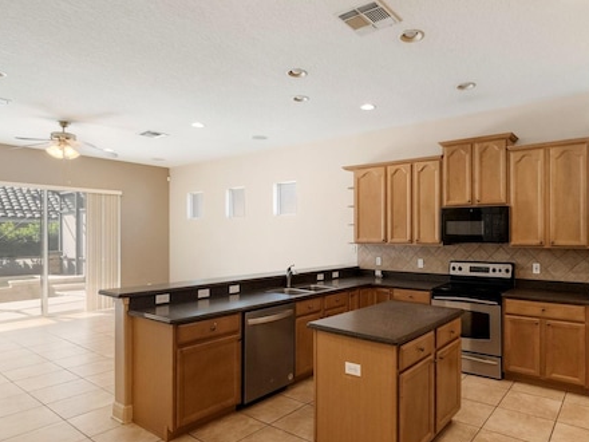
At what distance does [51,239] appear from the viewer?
7.66 m

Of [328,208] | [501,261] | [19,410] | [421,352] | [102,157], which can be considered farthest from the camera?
[102,157]

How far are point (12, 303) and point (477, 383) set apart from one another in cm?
764

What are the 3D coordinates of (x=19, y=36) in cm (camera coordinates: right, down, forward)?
(-203, -136, 338)

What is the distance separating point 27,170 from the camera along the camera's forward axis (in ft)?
23.9

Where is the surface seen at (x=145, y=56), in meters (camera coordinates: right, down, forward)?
(-1.23, -1.36, 3.64)

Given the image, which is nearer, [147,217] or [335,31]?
[335,31]

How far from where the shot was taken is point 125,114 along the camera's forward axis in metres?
5.32

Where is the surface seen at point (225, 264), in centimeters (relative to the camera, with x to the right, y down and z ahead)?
(-129, 87, 783)

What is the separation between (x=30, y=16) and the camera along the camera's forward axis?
3075mm

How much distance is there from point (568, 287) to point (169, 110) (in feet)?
16.4

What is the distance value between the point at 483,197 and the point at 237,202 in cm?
474

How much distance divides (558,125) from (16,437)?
578 cm

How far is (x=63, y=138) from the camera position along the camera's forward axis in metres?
5.40

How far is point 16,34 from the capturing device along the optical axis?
10.9ft

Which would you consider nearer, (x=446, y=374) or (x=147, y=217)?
(x=446, y=374)

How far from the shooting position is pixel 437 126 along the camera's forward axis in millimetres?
5153

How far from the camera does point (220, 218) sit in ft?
26.2

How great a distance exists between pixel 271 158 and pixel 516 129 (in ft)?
13.0

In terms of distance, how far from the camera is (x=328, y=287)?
464cm

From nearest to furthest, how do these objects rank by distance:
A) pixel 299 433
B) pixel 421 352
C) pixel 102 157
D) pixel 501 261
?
pixel 421 352, pixel 299 433, pixel 501 261, pixel 102 157

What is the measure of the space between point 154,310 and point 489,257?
3.68m
